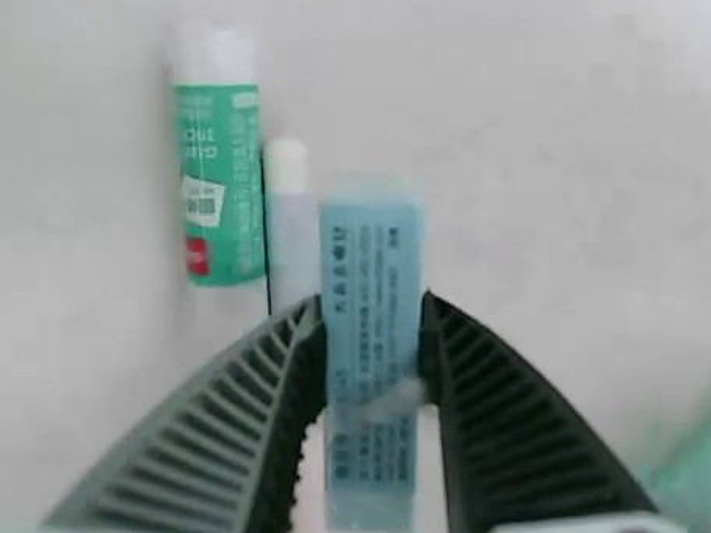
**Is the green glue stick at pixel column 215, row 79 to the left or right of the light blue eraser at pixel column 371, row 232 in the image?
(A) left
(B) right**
(A) left

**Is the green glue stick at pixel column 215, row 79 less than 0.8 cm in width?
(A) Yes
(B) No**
(B) No

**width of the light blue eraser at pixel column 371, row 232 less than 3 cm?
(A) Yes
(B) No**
(A) Yes

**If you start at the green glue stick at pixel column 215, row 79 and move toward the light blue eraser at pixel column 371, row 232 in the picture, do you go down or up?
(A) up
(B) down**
(B) down

